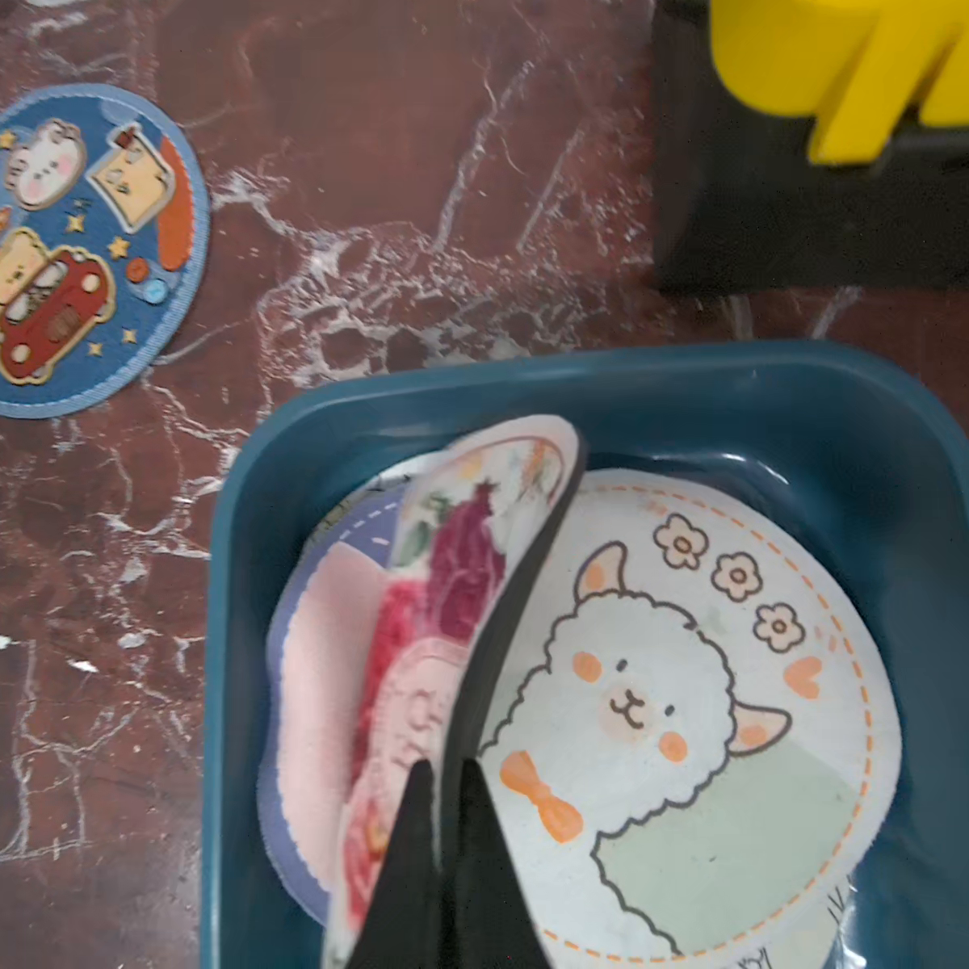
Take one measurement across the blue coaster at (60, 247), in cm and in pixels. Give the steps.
True size ≈ 18.3 cm
Edge pixels: (25, 97), (105, 397)
Apparent size = √((105 - 25)² + (397 - 97)²) = 310 px
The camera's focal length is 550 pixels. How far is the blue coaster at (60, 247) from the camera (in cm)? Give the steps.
Distance = focal length × true size / apparent size = 550 × 18.3 / 310 = 32.5 cm
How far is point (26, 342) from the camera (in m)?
0.30
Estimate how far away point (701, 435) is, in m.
0.22
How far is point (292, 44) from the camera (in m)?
0.30
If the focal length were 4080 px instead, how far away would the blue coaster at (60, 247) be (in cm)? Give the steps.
Distance = focal length × true size / apparent size = 4080 × 18.3 / 310 = 240.9 cm
